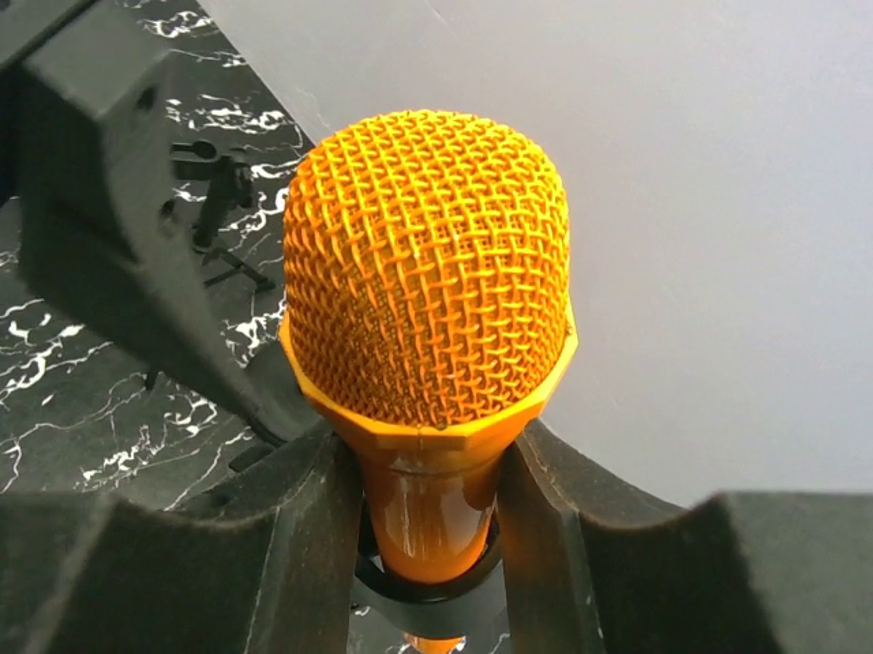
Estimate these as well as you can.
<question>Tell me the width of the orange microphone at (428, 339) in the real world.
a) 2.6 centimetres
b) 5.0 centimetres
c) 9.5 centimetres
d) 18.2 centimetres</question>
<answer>b)</answer>
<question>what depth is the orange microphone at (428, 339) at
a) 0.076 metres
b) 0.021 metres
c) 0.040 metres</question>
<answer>a)</answer>
